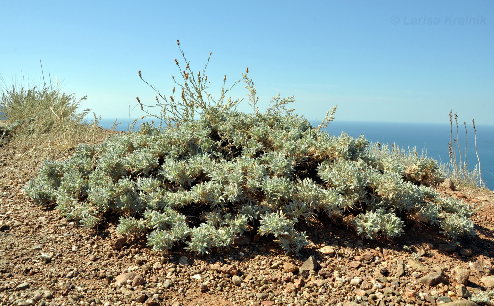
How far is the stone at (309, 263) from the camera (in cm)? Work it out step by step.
Opposite edges: (299, 268), (317, 268)
Real size: about 15.2 cm
Size in the image = 317 - 299 = 18 px
Focal length: about 320 px
Distance from the camera = focal length * real size / size in the image = 320 * 15.2 / 18 = 270.2 cm
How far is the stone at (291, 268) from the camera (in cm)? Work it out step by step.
Opposite edges: (283, 267), (298, 267)
Real size: about 13.5 cm
Size in the image = 298 - 283 = 15 px
Distance from the camera = focal length * real size / size in the image = 320 * 13.5 / 15 = 288.0 cm
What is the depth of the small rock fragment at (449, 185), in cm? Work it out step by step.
Opposite edges: (442, 182), (455, 190)
Real size: about 26.0 cm
Size in the image = sqrt((455 - 442)^2 + (190 - 182)^2) = 15 px
Distance from the camera = focal length * real size / size in the image = 320 * 26.0 / 15 = 554.7 cm
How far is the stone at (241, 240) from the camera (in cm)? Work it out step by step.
Opposite edges: (233, 241), (250, 239)
Real size: about 16.3 cm
Size in the image = sqrt((250 - 233)^2 + (241 - 239)^2) = 17 px
Distance from the camera = focal length * real size / size in the image = 320 * 16.3 / 17 = 306.8 cm
